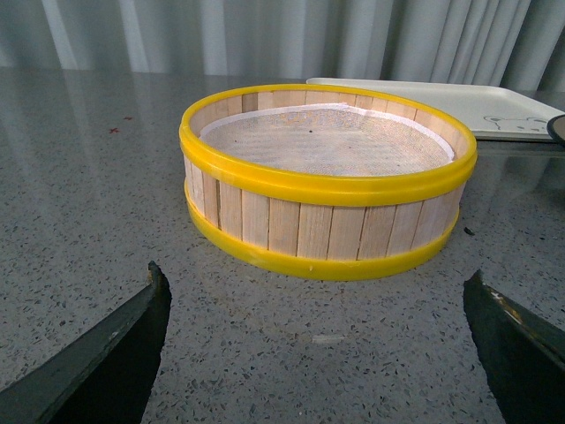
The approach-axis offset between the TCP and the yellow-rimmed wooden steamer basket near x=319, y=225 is 87mm.
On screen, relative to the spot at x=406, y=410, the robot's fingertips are higher.
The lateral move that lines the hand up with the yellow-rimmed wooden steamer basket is 11mm to the right.
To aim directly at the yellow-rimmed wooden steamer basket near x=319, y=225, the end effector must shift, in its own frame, down.
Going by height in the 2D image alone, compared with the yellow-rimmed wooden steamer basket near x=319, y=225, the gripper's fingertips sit lower.
